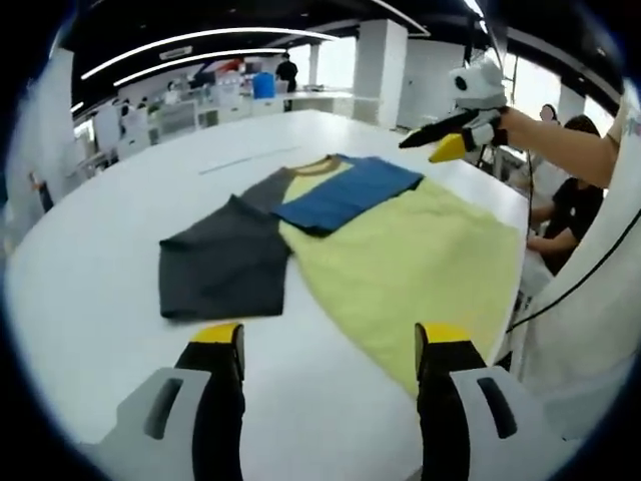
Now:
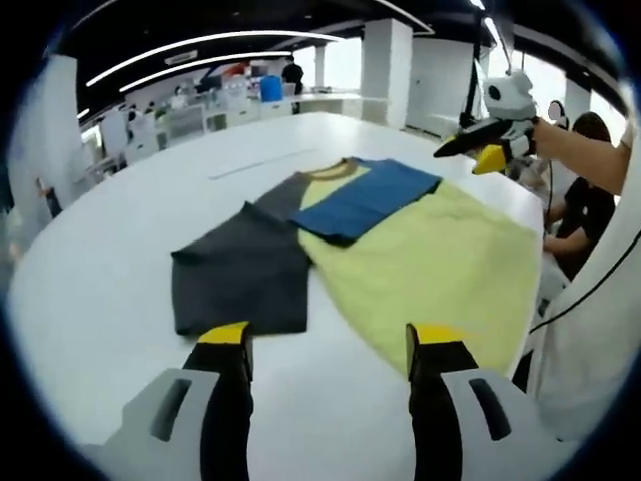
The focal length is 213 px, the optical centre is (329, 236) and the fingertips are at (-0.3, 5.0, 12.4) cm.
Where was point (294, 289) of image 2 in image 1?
[272, 277]
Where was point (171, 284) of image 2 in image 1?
[158, 270]
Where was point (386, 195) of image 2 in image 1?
[366, 191]
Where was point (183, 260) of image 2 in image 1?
[171, 248]
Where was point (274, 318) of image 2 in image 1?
[253, 303]
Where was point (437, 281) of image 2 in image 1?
[413, 273]
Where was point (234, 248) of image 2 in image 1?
[219, 238]
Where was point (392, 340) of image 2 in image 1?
[364, 326]
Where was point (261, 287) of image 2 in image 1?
[242, 274]
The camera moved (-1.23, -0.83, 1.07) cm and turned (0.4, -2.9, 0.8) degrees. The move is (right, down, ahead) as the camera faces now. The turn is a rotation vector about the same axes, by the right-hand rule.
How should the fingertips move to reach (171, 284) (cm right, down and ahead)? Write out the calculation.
Same point in image 1: (158, 270)
Lens distortion: noticeable, but triangulation still works here
With the camera's turn undone = (158, 270) rotated by (-0.4, 2.9, -0.8) degrees = (175, 272)
Parallax in y = 272 - 284 = -12 px
Pixels from centre = 272 - 236 = 36 px
Depth = (focal length * move down - pixels from centre * move ahead) / parallax = (213 * (-0.83) - 36 * 1.07) / (-12) = (-176.79 - 38.52) / (-12) = -215.31 / (-12) = 17.9 cm
Right of the camera ≈ -16.9 cm
Down from the camera ≈ 5.2 cm
Offset = (right, down, depth) - fingertips = (-16.9, 5.2, 17.9) - (-0.3, 5.0, 12.4) = (-16.6, 0.2, 5.5) cm
Would the fingertips close on that exact spot? no
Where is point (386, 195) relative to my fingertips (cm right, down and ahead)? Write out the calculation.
Same point in image 1: (366, 191)
Lens distortion: small
With the camera's turn undone = (366, 191) rotated by (-0.4, 2.9, -0.8) degrees = (377, 192)
Parallax in x = 377 - 386 = -9 px, too small to triangulate
Depth ≈ 33.7 cm
Right of the camera ≈ 9.4 cm
Down from the camera ≈ -6.7 cm
Offset = (right, down, depth) - fingertips = (9.4, -6.7, 33.7) - (-0.3, 5.0, 12.4) = (9.7, -11.7, 21.3) cm
Would the fingertips close on that exact spot? no
